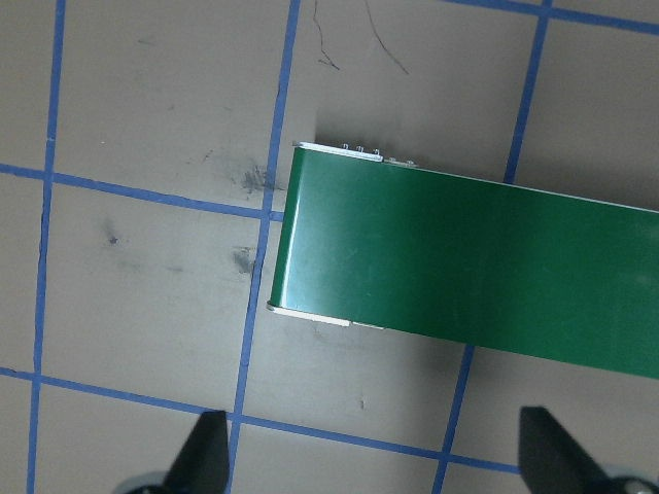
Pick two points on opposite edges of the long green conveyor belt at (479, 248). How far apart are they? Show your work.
Physical size ≈ 14.4 cm
Edge pixels: (463, 340), (491, 182)
Apparent size = √((491 - 463)² + (340 - 182)²) = 160 px
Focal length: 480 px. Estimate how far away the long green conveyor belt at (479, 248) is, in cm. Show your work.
Depth = focal length × physical size / apparent size = 480 × 14.4 / 160 = 43.2 cm
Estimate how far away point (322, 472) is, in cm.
54.7
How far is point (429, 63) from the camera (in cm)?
47.0
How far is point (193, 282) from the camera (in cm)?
52.2
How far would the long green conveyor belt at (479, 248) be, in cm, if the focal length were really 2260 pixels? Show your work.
Depth = focal length × physical size / apparent size = 2260 × 14.4 / 160 = 203.4 cm
